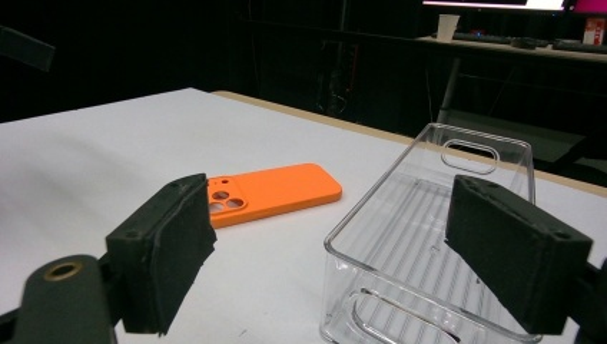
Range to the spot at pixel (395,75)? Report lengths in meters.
About 1.777 meters.

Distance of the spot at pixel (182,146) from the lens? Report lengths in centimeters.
About 43.9 centimeters.

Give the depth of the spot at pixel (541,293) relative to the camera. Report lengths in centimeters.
About 6.7 centimeters.

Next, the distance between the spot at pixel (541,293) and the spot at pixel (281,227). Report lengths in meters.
About 0.239 meters.

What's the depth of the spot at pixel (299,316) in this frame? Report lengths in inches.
About 8.3 inches.

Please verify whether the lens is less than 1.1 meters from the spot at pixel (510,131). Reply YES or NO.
NO.

